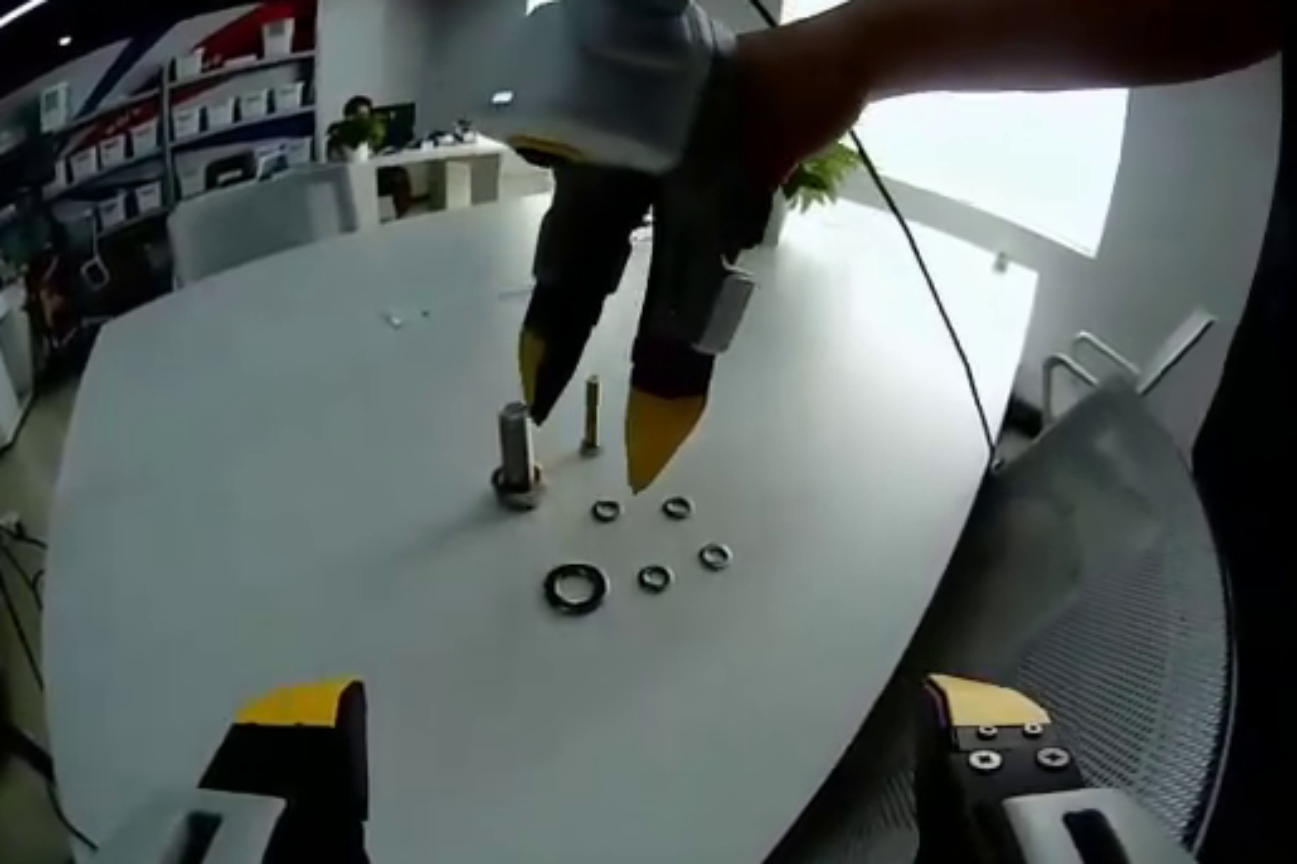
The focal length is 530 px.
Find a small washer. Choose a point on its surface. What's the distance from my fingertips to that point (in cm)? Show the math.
Where the fingertips would meet: at (644, 708), depth ≈ 11.6 cm
Small washer: at (560, 573), depth ≈ 30.2 cm
Forward = object depth − fingertip depth = 30.2 − 11.6 = 18.6 cm
Right of the fingertips ≈ -4.3 cm
Down from the fingertips ≈ 0.8 cm
Distance = √(forward² + right² + down²) = √(18.6² + (-4.3)² + 0.8²) = 19.1 cm
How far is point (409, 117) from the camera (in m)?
2.802
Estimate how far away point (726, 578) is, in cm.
30.8
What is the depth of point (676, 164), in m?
0.158
